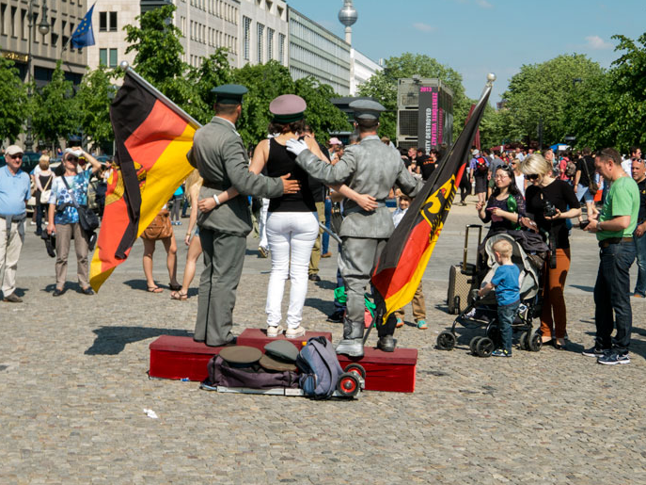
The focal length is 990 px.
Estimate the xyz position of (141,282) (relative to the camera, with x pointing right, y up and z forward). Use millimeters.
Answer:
(-2529, -563, 13814)

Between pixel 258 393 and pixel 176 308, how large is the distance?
4242mm

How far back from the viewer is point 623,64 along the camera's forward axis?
118 feet

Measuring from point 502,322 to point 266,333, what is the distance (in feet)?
7.96

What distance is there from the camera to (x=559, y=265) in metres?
9.79

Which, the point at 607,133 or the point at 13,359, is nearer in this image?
the point at 13,359

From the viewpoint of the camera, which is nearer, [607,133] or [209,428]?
[209,428]

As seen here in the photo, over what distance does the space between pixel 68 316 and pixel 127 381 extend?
342 centimetres

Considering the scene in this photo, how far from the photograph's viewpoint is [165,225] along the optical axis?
12.9 meters

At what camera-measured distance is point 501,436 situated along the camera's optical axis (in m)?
6.50

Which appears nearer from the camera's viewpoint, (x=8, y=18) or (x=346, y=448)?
(x=346, y=448)

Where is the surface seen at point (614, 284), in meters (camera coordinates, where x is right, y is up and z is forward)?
(2.68, -0.39, 9.12)

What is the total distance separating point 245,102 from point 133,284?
27779mm

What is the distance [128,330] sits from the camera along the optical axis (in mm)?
10012

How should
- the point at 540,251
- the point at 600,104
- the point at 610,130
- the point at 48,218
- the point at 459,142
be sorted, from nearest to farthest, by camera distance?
the point at 459,142, the point at 540,251, the point at 48,218, the point at 610,130, the point at 600,104

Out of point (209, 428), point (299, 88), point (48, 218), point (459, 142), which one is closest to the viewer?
point (209, 428)

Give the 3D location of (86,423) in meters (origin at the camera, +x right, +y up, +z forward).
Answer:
(-1.55, -1.18, 6.50)

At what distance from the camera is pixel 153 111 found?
8.42m

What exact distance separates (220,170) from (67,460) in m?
2.78

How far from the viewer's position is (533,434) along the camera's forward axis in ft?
21.6

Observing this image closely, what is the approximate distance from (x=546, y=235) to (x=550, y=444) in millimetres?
3750

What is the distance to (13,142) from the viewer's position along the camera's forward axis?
5545 centimetres

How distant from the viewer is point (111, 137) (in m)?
37.5
